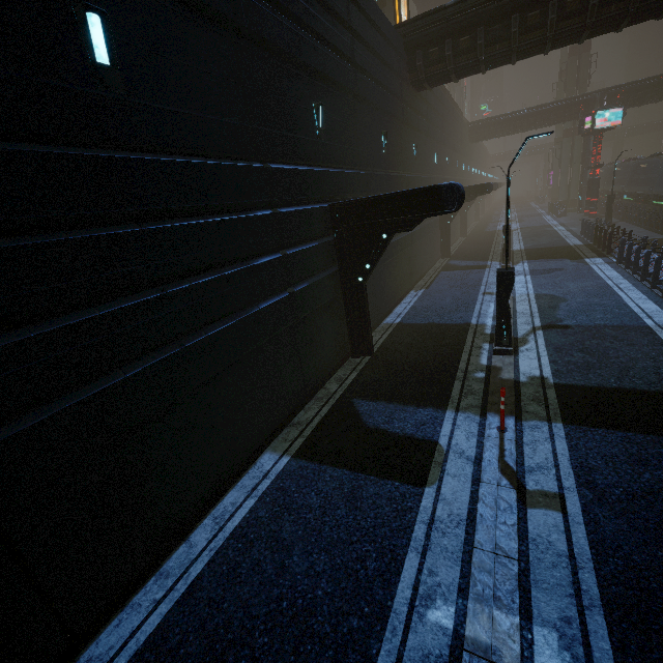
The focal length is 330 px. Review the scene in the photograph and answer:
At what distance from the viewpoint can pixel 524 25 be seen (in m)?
13.9

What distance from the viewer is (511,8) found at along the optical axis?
1380cm

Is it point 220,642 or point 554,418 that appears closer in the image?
point 220,642

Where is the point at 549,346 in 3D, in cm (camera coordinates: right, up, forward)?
(649, -45, 986)

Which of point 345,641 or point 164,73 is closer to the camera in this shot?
point 345,641

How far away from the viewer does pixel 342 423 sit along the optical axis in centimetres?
789

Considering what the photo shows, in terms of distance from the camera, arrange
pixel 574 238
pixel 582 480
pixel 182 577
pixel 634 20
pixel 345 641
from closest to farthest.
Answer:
pixel 345 641
pixel 182 577
pixel 582 480
pixel 634 20
pixel 574 238

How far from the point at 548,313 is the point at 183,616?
530 inches

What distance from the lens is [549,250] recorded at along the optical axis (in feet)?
74.4

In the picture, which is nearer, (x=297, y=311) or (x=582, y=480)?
(x=582, y=480)

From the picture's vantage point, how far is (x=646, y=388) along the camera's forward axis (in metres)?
7.34

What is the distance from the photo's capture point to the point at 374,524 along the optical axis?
17.3 feet

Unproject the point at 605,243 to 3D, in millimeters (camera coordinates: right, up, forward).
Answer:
(16195, 5174, 19594)

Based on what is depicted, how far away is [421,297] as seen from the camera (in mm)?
16703

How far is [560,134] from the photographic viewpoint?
172ft

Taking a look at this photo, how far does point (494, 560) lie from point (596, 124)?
38332 millimetres

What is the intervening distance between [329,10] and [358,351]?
10.2 meters

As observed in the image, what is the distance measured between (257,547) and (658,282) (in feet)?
54.0

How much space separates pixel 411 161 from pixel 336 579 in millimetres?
19514

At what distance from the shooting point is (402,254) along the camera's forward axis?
17250 millimetres

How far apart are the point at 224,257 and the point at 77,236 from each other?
2.39 m

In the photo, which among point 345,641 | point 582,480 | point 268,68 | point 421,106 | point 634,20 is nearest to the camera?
point 345,641

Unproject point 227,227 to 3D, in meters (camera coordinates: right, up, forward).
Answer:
(-1.95, 1.95, 6.20)
